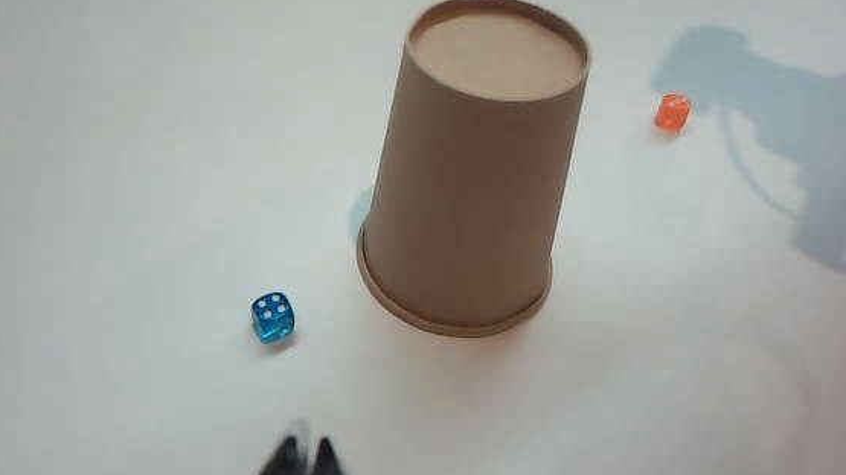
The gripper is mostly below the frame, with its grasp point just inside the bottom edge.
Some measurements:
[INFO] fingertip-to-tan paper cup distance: 11.5 centimetres
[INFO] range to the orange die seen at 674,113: 31.5 centimetres
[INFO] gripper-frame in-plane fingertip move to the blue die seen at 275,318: 2.3 centimetres to the left, then 6.6 centimetres down
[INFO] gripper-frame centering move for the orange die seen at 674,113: 14.4 centimetres to the right, then 4.3 centimetres down
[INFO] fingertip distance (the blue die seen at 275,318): 13.1 centimetres
